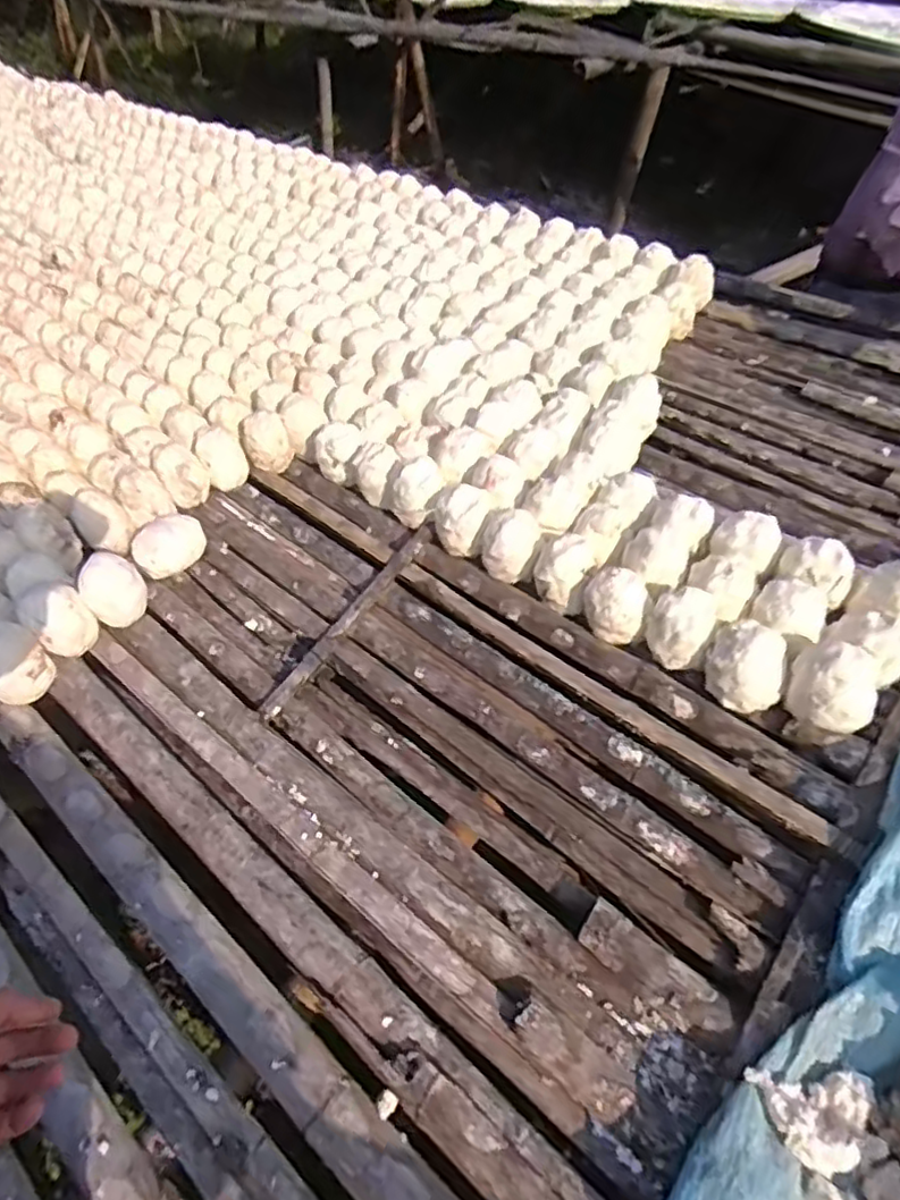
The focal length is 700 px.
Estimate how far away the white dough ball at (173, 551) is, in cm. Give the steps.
Edges: (130, 547), (206, 547)
Physical size: about 11.2 cm
Size in pixels = 206 - 130 = 76 px
Depth = focal length * physical size / size in pixels = 700 * 11.2 / 76 = 103.2 cm
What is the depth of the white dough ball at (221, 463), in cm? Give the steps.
Edges: (204, 429), (238, 487)
Physical size: about 11.0 cm
Size in pixels = sqrt((238 - 204)^2 + (487 - 429)^2) = 67 px
Depth = focal length * physical size / size in pixels = 700 * 11.0 / 67 = 114.9 cm
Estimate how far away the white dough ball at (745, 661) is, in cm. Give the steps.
Edges: (747, 619), (746, 715)
Physical size: about 11.1 cm
Size in pixels = sqrt((747 - 746)^2 + (715 - 619)^2) = 96 px
Depth = focal length * physical size / size in pixels = 700 * 11.1 / 96 = 80.9 cm
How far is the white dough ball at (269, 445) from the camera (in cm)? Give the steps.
Edges: (266, 410), (266, 472)
Physical size: about 10.2 cm
Size in pixels = 472 - 410 = 62 px
Depth = focal length * physical size / size in pixels = 700 * 10.2 / 62 = 115.2 cm
